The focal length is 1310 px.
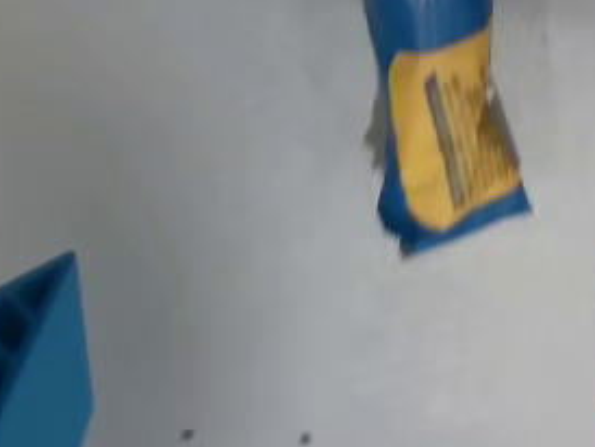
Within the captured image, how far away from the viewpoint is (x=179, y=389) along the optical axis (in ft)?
1.306

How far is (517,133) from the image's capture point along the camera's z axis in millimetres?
363

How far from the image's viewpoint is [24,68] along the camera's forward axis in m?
0.361

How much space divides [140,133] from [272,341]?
0.244 feet

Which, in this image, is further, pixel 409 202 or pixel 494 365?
pixel 494 365

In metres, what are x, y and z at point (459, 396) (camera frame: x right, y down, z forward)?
(0.049, 0.053, 0.396)

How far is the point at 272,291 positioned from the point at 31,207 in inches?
2.86

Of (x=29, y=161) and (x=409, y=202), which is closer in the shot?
(x=409, y=202)

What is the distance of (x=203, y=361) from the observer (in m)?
0.394

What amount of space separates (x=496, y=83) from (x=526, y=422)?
10.9 centimetres

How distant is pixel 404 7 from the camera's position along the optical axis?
0.318 metres

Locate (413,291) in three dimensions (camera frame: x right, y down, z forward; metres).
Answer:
(0.034, 0.020, 0.383)

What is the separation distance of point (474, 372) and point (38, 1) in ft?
0.540

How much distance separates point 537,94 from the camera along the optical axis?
358 millimetres

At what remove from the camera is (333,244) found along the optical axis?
1.241ft

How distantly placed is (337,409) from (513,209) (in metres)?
0.090

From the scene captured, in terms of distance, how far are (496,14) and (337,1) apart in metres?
0.042

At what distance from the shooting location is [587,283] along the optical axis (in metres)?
0.380

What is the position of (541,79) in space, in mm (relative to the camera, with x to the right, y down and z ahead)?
(67, -39, 357)

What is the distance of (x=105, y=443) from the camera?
405mm
